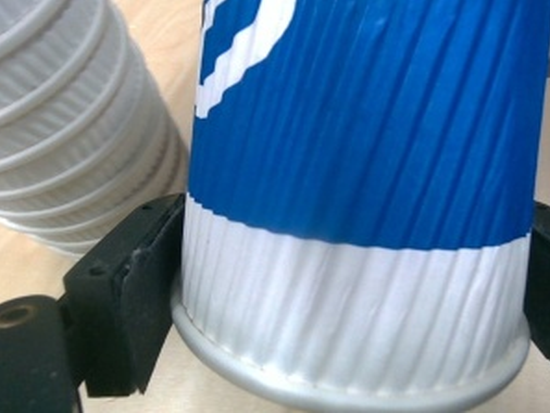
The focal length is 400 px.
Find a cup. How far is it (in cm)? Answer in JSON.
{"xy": [360, 199], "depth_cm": 5.7}
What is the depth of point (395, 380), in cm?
6.3
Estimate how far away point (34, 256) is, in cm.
19.1
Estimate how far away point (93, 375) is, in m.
0.07
